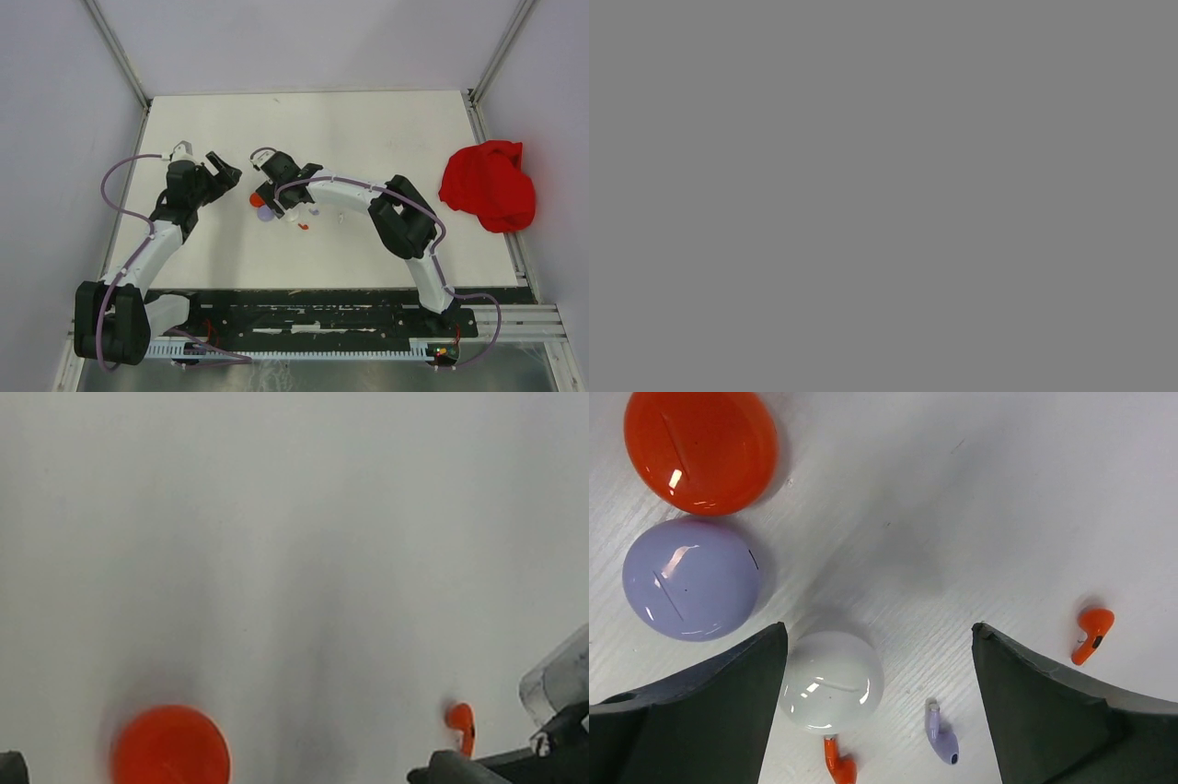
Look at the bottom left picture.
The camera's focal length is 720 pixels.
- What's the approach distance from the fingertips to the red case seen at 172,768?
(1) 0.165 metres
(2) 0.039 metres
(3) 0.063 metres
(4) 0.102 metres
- (3)
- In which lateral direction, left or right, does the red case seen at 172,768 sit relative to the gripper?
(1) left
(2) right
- (1)
